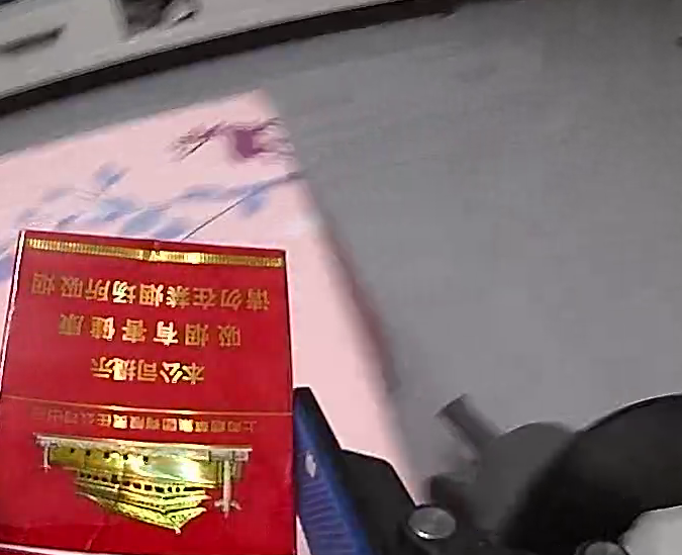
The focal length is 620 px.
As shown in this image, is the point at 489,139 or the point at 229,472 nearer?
the point at 229,472

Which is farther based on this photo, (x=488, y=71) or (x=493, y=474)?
(x=488, y=71)

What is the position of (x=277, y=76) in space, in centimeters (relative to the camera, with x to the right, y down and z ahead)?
(-16.3, -56.6, 169.9)

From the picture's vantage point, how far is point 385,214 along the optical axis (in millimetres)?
1143

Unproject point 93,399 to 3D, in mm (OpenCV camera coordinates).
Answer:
(-41, 21, 98)

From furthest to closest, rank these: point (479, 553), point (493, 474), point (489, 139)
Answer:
1. point (489, 139)
2. point (493, 474)
3. point (479, 553)

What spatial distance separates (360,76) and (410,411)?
109.8cm

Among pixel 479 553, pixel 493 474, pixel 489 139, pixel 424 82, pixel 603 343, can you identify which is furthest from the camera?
pixel 424 82

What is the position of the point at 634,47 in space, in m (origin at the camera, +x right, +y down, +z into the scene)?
(0.947, -0.657, 1.670)

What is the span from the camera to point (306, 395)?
0.113 m

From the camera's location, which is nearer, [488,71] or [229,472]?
[229,472]

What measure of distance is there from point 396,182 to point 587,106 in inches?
22.73

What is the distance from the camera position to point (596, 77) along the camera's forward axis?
4.992 feet

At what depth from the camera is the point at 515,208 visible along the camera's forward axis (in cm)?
111.4

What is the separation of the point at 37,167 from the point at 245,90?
119.2 centimetres

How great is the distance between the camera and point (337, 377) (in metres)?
0.317

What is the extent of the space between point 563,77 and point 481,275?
83.5 cm

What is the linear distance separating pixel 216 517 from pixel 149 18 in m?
1.912

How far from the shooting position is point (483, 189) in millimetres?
1173

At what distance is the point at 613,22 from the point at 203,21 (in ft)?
4.470

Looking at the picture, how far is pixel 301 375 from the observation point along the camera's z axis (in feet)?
1.053

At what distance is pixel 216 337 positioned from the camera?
111mm

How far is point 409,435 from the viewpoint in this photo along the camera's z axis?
77.3 centimetres
